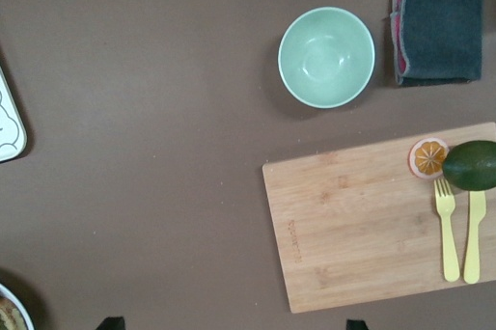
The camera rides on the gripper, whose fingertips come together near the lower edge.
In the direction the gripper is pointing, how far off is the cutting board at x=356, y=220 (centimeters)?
approx. 38.3 centimeters
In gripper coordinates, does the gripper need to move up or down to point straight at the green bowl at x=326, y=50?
up
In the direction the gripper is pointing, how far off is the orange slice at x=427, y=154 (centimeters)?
approx. 36.4 centimeters
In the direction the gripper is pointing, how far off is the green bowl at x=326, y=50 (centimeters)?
approx. 35.9 centimeters
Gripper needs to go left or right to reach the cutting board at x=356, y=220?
right
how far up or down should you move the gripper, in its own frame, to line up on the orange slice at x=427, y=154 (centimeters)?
7.1 centimeters up
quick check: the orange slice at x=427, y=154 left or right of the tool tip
right
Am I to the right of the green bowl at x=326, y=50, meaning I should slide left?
no
